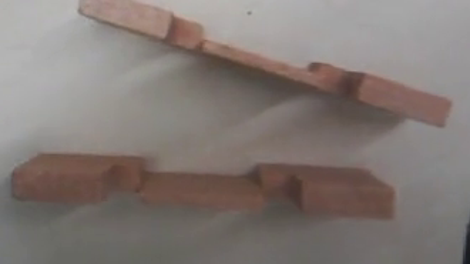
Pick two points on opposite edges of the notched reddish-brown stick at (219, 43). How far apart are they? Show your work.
True size ≈ 7.3 cm
Edges: (80, 0), (447, 115)
Apparent size = √((447 − 80)² + (115 − 0)²) = 385 px
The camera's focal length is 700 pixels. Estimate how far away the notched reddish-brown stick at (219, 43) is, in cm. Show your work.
Depth = focal length × true size / apparent size = 700 × 7.3 / 385 = 13.3 cm
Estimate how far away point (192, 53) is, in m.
0.157
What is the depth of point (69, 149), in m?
0.158
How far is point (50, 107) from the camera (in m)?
0.158
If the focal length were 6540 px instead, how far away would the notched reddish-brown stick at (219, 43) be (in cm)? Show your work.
Depth = focal length × true size / apparent size = 6540 × 7.3 / 385 = 124.0 cm
